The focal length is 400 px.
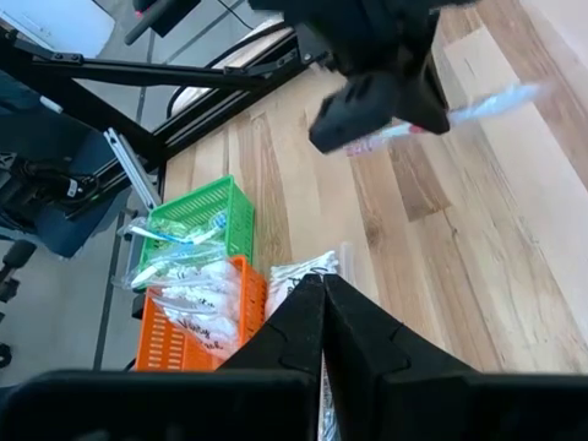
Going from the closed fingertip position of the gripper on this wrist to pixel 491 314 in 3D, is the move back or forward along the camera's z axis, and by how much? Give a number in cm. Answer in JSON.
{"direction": "forward", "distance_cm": 19.1}

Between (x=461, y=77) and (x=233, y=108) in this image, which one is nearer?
(x=461, y=77)

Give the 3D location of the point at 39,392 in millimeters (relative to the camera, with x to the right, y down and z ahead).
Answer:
(-23, 15, 35)

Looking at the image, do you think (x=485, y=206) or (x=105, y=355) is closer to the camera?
(x=485, y=206)

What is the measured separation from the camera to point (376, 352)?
2.55 inches

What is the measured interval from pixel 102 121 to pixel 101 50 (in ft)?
14.18

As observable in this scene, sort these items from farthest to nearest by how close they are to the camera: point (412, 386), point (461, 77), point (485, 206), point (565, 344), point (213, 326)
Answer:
point (461, 77) > point (213, 326) > point (485, 206) > point (565, 344) > point (412, 386)

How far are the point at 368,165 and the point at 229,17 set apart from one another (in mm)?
2641

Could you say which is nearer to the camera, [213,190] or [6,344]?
[213,190]

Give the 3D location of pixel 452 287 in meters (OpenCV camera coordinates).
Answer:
(0.129, 0.054, 0.326)

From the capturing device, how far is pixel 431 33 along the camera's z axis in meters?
0.28

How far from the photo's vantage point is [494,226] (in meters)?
0.33

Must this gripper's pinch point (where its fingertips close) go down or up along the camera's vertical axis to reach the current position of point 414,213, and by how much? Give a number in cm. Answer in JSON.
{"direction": "up", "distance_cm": 2.5}

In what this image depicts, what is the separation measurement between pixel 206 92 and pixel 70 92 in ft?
0.67

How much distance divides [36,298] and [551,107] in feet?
10.52

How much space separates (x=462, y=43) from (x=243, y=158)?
0.991 ft

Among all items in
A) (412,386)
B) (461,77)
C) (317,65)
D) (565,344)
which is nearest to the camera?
(412,386)

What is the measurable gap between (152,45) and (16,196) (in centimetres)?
308.1

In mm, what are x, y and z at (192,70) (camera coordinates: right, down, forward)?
(-142, -211, 557)

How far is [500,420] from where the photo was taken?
0.04m

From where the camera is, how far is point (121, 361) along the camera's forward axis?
6.222 ft

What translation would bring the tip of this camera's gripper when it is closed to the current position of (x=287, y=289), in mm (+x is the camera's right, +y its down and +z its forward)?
(-15, 50, 286)

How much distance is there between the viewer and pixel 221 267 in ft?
1.29

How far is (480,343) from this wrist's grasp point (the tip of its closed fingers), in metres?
0.24

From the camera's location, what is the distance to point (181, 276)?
41.2 cm

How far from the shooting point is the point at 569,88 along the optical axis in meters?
0.34

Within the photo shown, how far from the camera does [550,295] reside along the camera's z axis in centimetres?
28.4
